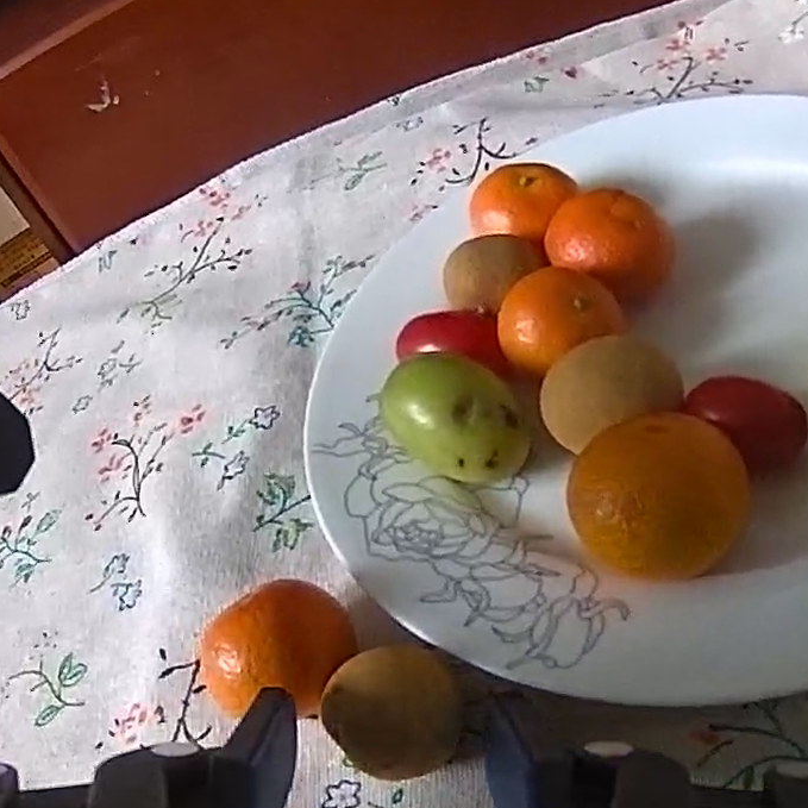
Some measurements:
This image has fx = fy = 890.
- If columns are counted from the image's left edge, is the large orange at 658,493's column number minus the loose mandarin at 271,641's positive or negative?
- positive
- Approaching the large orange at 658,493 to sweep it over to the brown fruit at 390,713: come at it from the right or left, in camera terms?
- right
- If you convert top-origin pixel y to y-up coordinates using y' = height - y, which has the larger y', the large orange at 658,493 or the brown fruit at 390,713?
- the large orange
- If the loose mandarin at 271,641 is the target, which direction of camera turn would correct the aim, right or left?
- left
